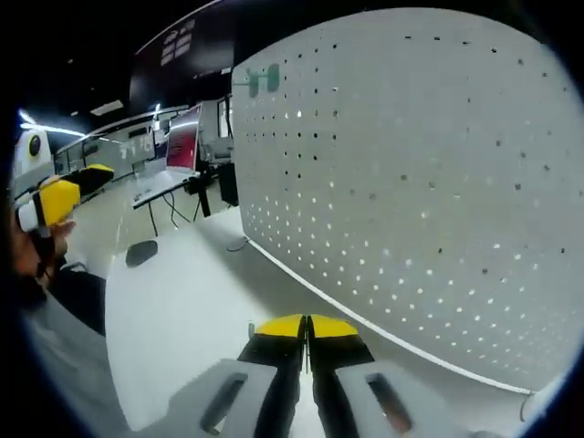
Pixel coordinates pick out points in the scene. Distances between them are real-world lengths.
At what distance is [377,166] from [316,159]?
0.08 m

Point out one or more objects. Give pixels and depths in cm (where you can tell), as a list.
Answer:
- pegboard (420, 192): 14.0 cm
- cable (235, 249)
- white table (182, 310): 24.7 cm
- green hooks (274, 78): 20.5 cm

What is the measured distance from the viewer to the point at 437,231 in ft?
0.45

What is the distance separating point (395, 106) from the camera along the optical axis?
126 mm

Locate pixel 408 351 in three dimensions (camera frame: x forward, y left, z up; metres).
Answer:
(0.189, -0.142, -0.173)

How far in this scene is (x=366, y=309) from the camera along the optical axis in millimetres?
232

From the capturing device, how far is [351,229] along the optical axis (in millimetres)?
209

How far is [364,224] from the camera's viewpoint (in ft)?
0.64

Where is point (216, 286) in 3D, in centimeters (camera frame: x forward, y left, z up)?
(30.6, 15.3, -11.0)

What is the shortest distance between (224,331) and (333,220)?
8.49 inches

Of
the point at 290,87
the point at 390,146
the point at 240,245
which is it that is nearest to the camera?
the point at 390,146

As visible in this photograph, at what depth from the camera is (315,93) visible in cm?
17.5

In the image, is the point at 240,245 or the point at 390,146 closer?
the point at 390,146

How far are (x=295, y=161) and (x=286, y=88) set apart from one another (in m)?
0.10

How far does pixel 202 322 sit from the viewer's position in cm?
23.5

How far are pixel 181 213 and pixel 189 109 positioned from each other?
2.37 meters

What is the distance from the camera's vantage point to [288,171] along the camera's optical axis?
25.1cm
